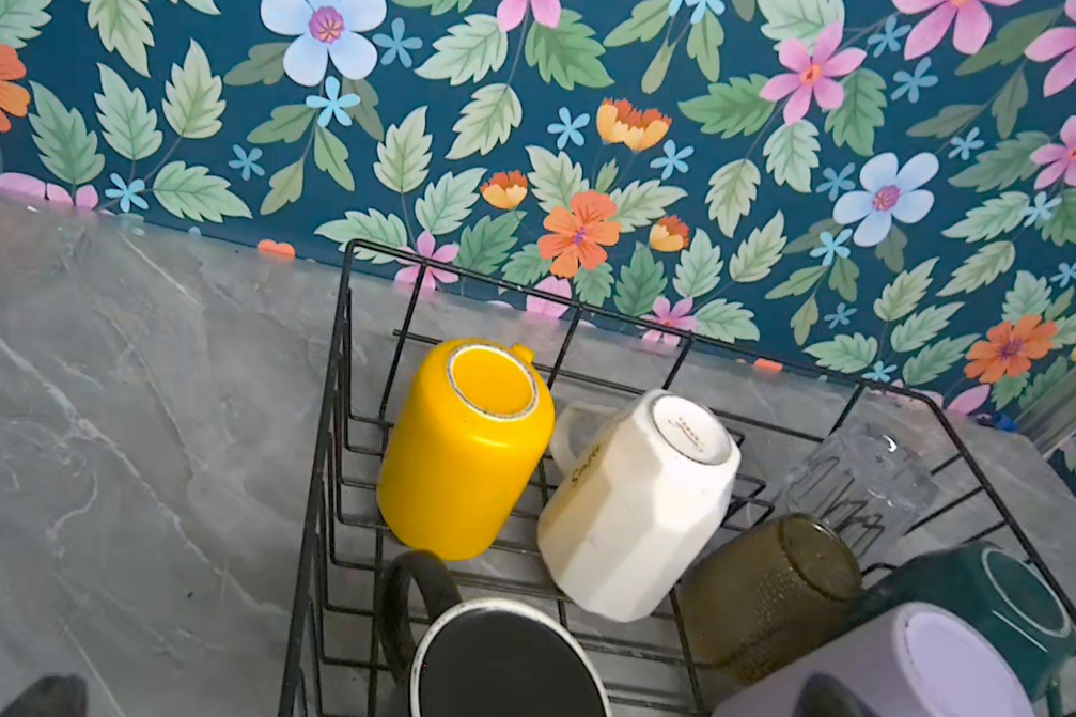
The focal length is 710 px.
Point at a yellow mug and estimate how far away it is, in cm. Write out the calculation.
Location: (471, 432)
Opposite edges: (399, 418), (531, 473)
Apparent span = √((531 - 399)² + (473 - 418)²) = 143 px
Real span ≈ 7.4 cm
Distance = focal length × real span / apparent span = 710 × 7.4 / 143 = 36.7 cm
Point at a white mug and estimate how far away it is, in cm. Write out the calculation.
Location: (635, 512)
Opposite edges: (602, 616), (661, 391)
Apparent span = √((661 - 602)² + (616 - 391)²) = 233 px
Real span ≈ 12.6 cm
Distance = focal length × real span / apparent span = 710 × 12.6 / 233 = 38.4 cm
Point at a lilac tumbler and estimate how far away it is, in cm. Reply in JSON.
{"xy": [913, 664], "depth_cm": 28.9}
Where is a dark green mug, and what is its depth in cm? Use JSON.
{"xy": [969, 579], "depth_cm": 36.7}
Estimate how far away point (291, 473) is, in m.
0.450
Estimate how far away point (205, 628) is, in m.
0.369
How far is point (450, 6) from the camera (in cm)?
51.6
